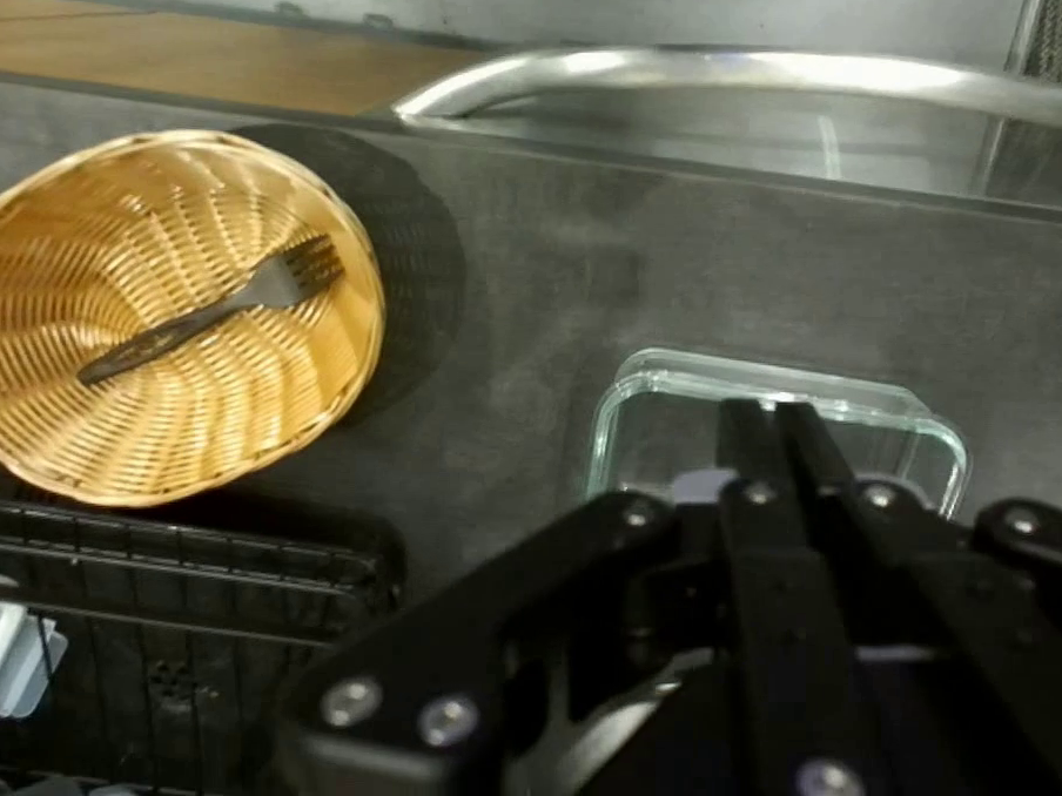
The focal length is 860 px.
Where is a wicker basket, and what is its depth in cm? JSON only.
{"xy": [129, 234], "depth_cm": 43.0}
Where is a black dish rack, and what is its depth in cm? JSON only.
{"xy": [192, 609], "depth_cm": 49.2}
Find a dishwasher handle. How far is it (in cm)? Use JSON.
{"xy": [573, 69], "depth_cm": 47.8}
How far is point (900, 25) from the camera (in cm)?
123.0
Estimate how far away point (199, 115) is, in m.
0.417
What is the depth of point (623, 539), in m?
0.114
